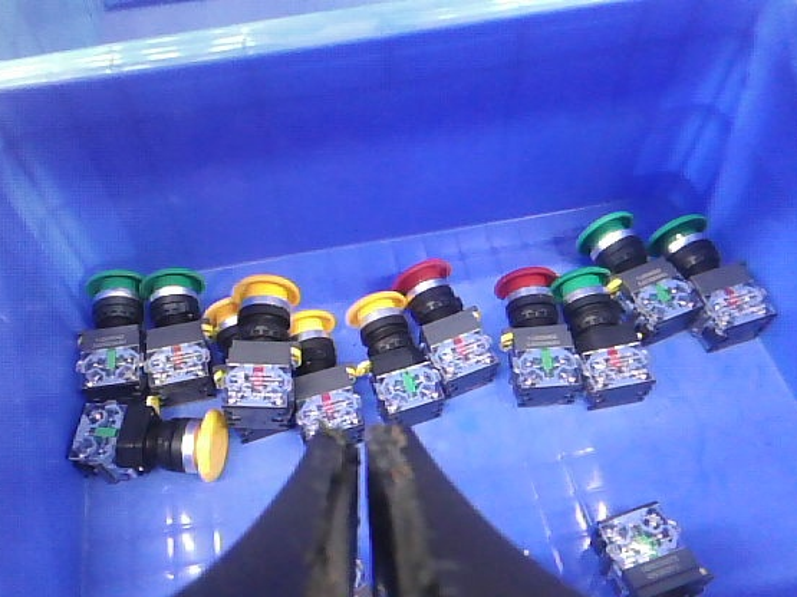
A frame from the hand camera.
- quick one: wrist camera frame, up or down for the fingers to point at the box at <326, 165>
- up
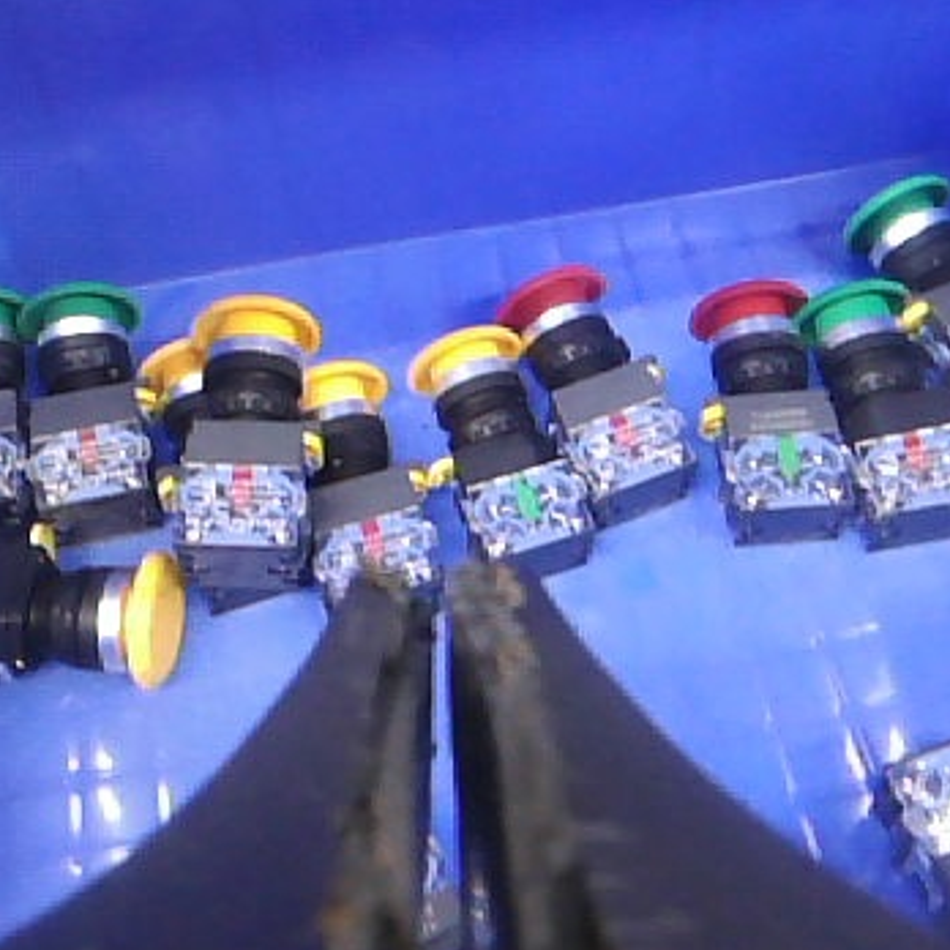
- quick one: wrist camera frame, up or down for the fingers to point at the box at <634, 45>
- up
